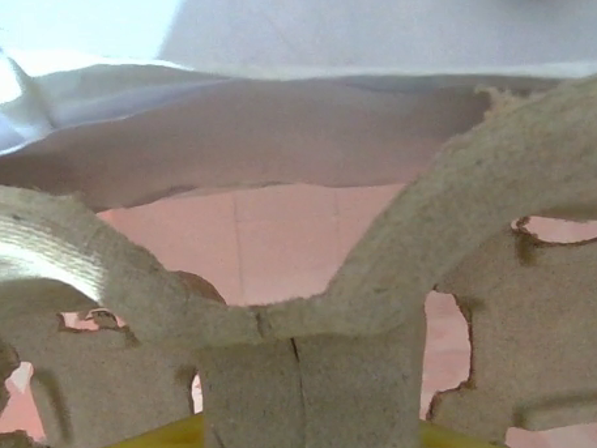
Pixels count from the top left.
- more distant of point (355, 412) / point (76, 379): point (76, 379)
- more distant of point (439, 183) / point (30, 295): point (30, 295)
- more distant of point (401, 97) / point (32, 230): point (401, 97)
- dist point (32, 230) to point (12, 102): 290mm
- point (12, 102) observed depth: 308mm
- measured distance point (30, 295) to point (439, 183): 66mm
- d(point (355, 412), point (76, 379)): 68mm
